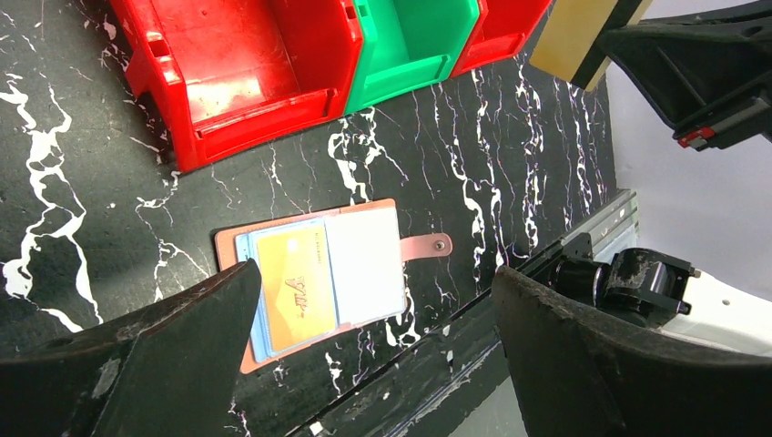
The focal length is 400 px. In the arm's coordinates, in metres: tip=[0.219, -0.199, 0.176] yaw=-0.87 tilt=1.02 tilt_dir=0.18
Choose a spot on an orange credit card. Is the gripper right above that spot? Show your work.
Orange credit card: pixel (293, 287)
Going straight down, the gripper lands at: (233, 240)
Error right in the picture: about 0.044 m
Error up in the picture: about -0.037 m
Picture right, in the arm's axes = (cos(yaw), sin(yaw)) = (cos(-0.87), sin(-0.87)) = (0.645, -0.764)
Picture up, in the arm's axes = (-sin(yaw), cos(yaw)) = (0.764, 0.645)
Move = error right * picture right + error up * picture up = 0.044 * (0.645, -0.764) + (-0.037) * (0.764, 0.645) = (0.000, -0.057) m
New position = tip + move = (0.219, -0.199) + (0.000, -0.057) = (0.219, -0.256) m
Distance to move = sqrt(0.000^2 + (-0.057)^2) = 0.057 m
Lined up (within 0.02 m)? 0.057 >= 0.02, so no
